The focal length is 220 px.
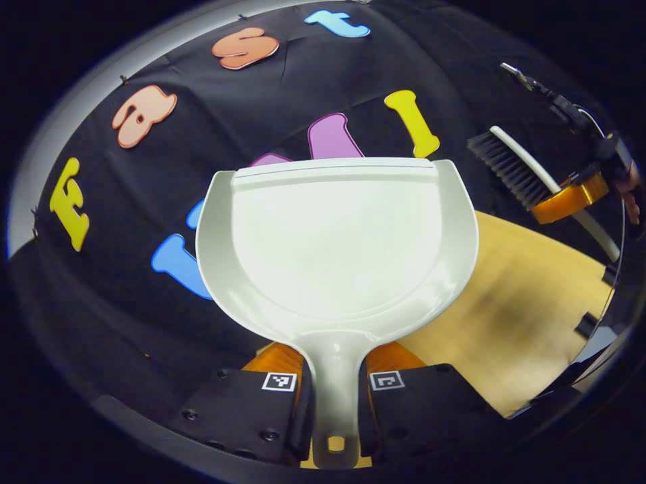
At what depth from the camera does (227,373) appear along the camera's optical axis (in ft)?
0.22

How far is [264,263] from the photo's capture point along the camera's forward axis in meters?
0.14

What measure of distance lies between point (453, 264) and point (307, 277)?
3.71 inches

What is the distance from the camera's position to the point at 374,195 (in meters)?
0.14

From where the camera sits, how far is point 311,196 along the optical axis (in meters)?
0.14

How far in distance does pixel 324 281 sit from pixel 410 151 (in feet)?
1.77

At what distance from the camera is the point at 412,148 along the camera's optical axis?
0.50 m

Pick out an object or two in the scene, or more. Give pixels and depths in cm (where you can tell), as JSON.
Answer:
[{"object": "dustpan", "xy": [336, 242], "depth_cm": 13.9}, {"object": "wooden table", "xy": [525, 316]}]

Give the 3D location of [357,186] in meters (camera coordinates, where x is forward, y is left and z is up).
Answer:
(0.142, -0.024, 0.044)

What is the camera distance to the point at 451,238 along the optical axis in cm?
12.2

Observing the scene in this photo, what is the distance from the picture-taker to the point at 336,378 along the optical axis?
0.09 metres

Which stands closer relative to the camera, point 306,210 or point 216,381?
point 216,381

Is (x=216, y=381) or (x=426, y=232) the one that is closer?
(x=216, y=381)

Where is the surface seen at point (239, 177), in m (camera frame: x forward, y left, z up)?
(0.149, 0.064, 0.057)

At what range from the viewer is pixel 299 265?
0.14 meters

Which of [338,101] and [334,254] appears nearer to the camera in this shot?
[334,254]

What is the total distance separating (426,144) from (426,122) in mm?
79

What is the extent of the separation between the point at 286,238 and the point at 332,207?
1.52 inches
